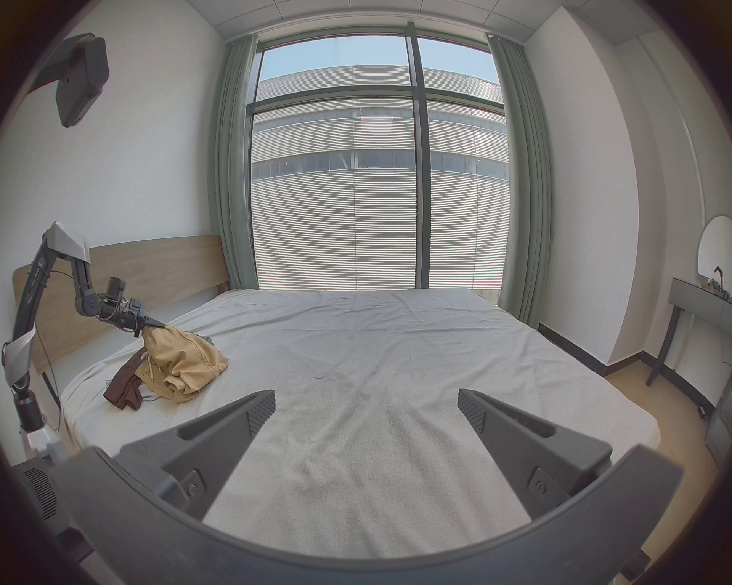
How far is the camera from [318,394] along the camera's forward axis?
47.3 cm

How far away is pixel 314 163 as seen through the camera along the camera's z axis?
1.377 m

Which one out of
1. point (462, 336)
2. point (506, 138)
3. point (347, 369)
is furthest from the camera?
point (506, 138)

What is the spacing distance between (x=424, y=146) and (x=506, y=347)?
1423mm

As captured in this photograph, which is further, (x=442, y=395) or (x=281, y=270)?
(x=281, y=270)

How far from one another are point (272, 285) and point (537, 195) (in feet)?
7.647

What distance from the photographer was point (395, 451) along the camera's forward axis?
12.21 inches

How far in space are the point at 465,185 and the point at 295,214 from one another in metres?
1.371

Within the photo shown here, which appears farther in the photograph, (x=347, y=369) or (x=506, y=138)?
(x=506, y=138)

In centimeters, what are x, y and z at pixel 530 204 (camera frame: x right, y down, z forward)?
(127.9, -69.0, 117.7)

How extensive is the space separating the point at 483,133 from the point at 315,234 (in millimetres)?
1661

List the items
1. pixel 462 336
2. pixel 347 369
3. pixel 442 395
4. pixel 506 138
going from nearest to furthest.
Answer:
pixel 442 395, pixel 347 369, pixel 462 336, pixel 506 138

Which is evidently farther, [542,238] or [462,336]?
[542,238]

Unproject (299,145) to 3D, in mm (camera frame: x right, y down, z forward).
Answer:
(-550, -1205, 1336)

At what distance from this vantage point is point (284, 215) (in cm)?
147.7

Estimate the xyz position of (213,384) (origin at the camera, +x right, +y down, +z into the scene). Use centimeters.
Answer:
(-46.0, 27.5, 46.8)

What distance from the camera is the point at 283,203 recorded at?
1.455 m

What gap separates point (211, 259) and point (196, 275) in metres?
0.206

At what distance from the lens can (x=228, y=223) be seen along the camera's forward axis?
52.09 inches

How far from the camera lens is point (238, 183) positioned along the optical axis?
1.238 meters

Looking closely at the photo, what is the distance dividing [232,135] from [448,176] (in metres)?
1.727

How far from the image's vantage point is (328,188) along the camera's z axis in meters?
1.431

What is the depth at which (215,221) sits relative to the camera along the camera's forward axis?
1327 mm
